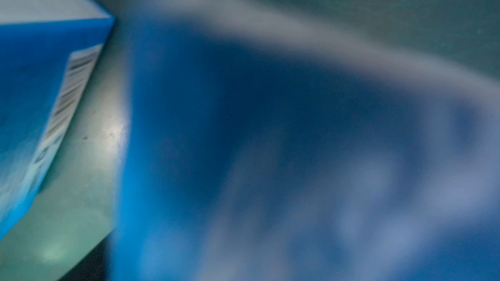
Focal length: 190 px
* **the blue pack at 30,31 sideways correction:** Left by 5 cm.
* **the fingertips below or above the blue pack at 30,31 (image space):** Below.
